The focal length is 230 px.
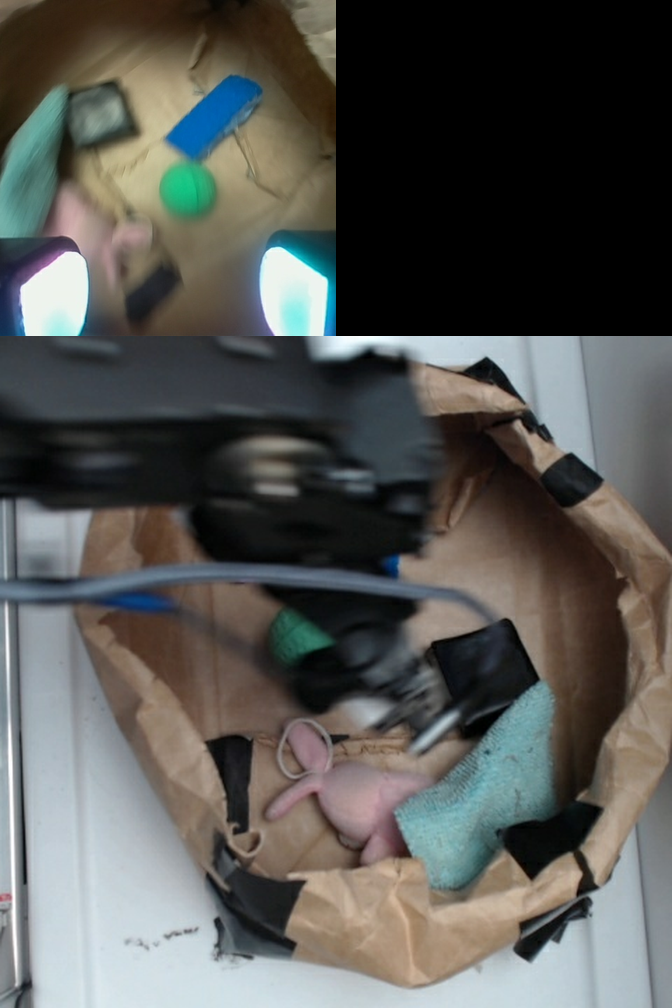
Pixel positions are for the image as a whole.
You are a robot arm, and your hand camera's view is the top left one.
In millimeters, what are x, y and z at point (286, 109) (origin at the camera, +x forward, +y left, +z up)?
(171, -89, 44)

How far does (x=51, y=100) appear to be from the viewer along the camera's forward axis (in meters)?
0.17

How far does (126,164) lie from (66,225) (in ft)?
0.20

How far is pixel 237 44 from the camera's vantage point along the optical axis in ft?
0.58

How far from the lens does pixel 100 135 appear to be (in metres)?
0.17

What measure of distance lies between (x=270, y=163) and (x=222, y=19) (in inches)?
4.64

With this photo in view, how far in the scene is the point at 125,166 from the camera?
6.98 inches

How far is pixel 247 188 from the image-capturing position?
0.549ft

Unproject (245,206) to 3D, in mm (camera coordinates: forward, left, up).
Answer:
(166, -56, -28)

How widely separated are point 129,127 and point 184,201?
68mm

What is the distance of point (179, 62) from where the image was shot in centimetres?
18.0

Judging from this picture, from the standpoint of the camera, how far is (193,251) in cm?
16.5

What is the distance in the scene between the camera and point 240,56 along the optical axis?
176 mm

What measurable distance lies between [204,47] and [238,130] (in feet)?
0.23

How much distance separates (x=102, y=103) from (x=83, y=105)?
0.047ft

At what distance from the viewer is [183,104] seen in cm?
17.8

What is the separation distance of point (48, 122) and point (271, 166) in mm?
164

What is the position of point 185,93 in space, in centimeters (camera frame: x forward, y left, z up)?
(17.9, -1.3, 5.7)
